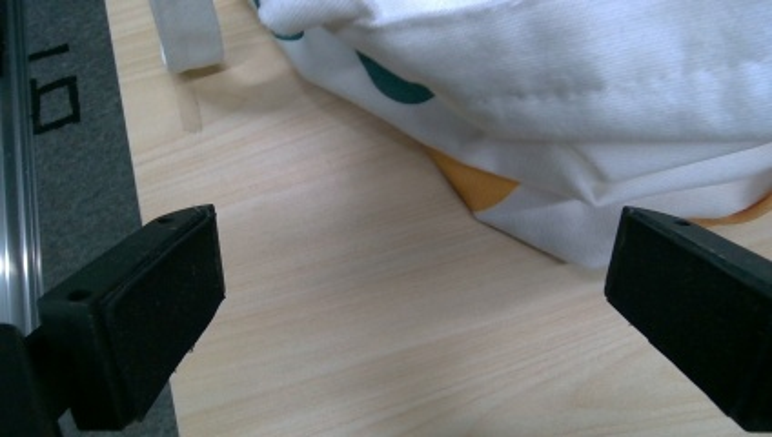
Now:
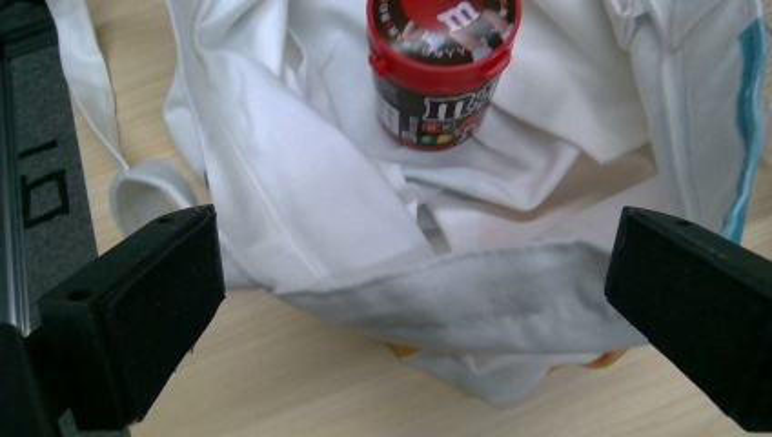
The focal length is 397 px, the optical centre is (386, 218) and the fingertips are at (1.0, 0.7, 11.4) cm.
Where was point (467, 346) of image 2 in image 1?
[626, 124]
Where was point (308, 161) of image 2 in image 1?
out of view
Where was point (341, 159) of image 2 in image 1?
out of view
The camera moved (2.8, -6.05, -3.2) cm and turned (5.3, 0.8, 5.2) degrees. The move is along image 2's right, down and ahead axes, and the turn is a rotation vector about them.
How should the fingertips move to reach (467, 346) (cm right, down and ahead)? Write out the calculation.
In image 1: (626, 124)
Lens distortion: small
Corrected for the turn = (626, 124) rotated by (-5.3, -0.8, -5.2) degrees = (606, 142)
Shift in y = 142 - 346 = -204 px
Pixels from centre = 142 - 218 = -76 px
Depth = (focal length * move down - pixels from centre * move ahead) / shift = (397 * (-6.05) - (-76) * (-3.2)) / (-204) = (-2401.85 - 243.2) / (-204) = -2645.05 / (-204) = 13.0 cm
Right of the camera = (x - centre x) * depth / focal length = (467 - 386) * 13.0 / 397 = 2.7 cm
Down from the camera = (y - centre y) * depth / focal length = (346 - 218) * 13.0 / 397 = 4.2 cm
From the fingertips = (right, down, depth) - fingertips = (2.7, 4.2, 13.0) - (1.0, 0.7, 11.4) = (1.7, 3.5, 1.6) cm
Between the fingers? no
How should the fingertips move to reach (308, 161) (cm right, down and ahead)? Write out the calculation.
In image 1: out of view, so can't triangulate
Depth by eye: about 16.7 cm
Right of the camera = (x - centre x) * depth / focal length = (308 - 386) * 16.7 / 397 = -3.3 cm
Down from the camera = (y - centre y) * depth / focal length = (161 - 218) * 16.7 / 397 = -2.4 cm
From the fingertips = (right, down, depth) - fingertips = (-3.3, -2.4, 16.7) - (1.0, 0.7, 11.4) = (-4.3, -3.1, 5.3) cm
Between the fingers? no
